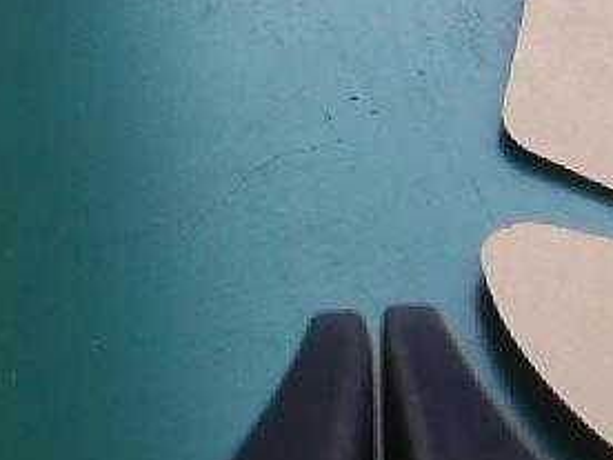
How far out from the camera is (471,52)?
0.42 metres

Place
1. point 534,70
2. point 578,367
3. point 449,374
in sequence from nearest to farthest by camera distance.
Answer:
point 449,374 < point 578,367 < point 534,70

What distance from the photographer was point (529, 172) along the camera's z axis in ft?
1.24

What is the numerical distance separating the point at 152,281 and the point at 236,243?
2.9cm

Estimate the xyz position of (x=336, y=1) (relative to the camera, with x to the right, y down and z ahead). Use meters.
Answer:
(0.012, -0.095, 0.447)

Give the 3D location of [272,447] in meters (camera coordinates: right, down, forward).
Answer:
(-0.003, 0.017, 0.091)

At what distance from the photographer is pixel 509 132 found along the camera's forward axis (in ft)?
1.28

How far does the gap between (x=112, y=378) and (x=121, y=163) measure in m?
0.09

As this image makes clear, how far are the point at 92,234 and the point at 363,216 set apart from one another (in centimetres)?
8.8

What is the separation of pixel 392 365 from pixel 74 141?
1.001 ft

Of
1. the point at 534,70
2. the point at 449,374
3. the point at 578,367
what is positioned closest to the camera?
the point at 449,374

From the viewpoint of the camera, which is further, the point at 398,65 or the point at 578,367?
the point at 398,65

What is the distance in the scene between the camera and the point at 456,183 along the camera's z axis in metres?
0.37

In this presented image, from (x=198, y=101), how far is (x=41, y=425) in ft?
0.45

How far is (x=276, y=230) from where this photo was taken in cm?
36.0

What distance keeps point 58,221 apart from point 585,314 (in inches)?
6.69

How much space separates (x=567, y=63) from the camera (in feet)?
1.36

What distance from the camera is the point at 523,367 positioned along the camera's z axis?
0.32 m

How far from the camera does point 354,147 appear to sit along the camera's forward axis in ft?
1.27

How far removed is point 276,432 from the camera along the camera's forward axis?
9.3 centimetres

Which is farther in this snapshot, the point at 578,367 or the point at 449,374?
the point at 578,367

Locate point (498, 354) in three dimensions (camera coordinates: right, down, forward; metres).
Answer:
(0.057, 0.036, 0.327)

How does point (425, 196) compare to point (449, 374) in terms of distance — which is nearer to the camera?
point (449, 374)
